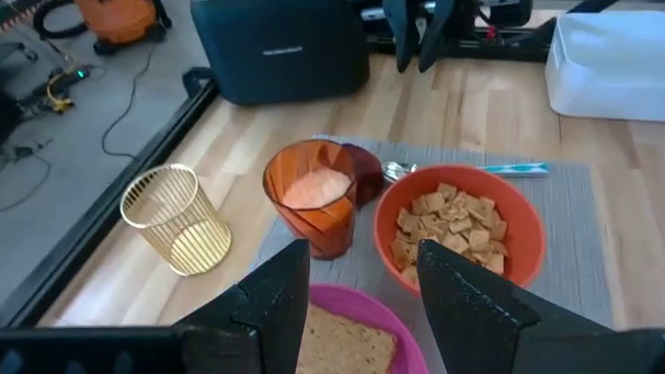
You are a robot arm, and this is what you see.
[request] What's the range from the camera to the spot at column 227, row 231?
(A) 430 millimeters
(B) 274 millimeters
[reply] (A)
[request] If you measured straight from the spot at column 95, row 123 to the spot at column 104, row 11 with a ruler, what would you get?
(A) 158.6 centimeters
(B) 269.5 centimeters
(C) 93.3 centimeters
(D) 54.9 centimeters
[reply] (C)
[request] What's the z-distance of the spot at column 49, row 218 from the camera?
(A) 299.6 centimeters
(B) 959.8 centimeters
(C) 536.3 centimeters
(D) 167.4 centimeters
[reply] (D)
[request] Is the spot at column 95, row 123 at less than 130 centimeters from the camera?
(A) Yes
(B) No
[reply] (B)
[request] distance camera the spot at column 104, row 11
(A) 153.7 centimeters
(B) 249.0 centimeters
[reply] (B)
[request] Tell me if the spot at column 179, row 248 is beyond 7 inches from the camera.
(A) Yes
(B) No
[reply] (A)
